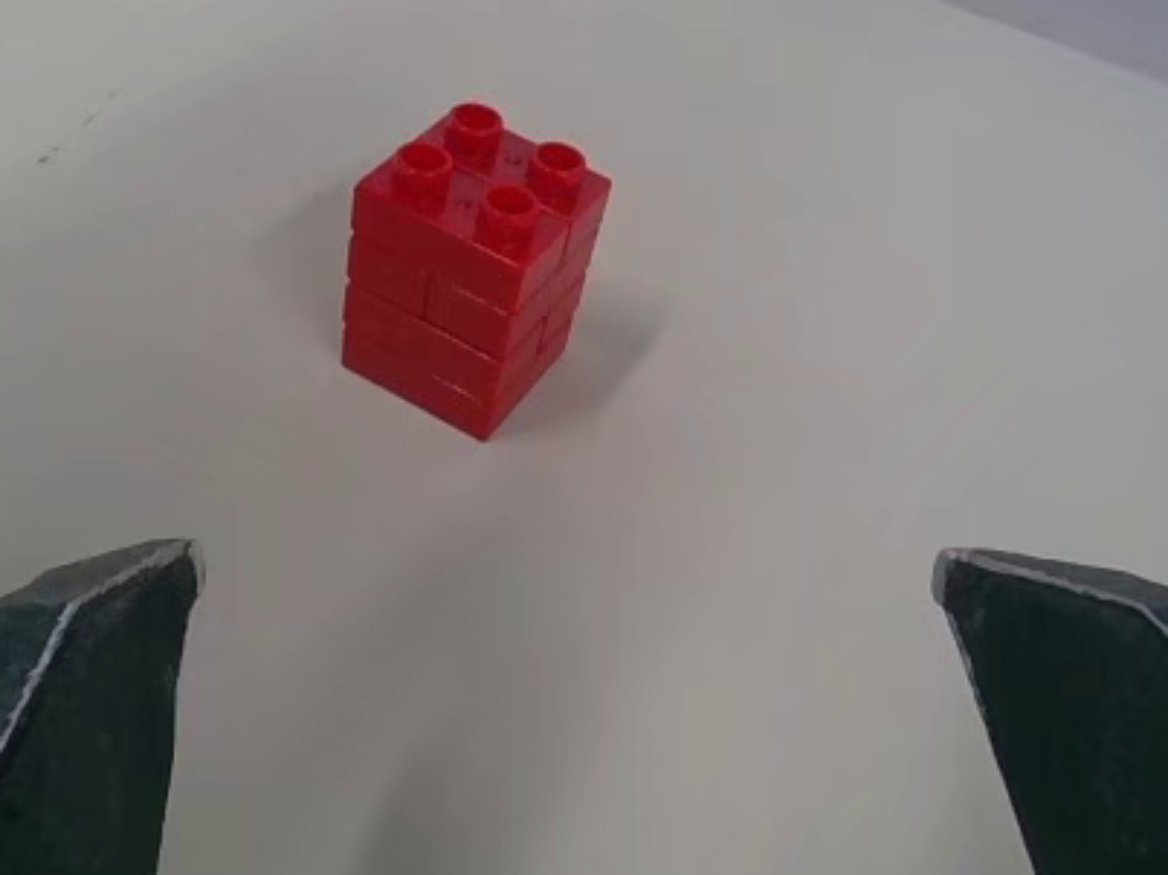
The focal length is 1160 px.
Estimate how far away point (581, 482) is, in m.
0.19
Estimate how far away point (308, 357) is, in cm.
19.6
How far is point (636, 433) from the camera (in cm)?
19.5
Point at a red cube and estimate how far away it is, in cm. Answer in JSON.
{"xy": [473, 265], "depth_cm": 17.1}
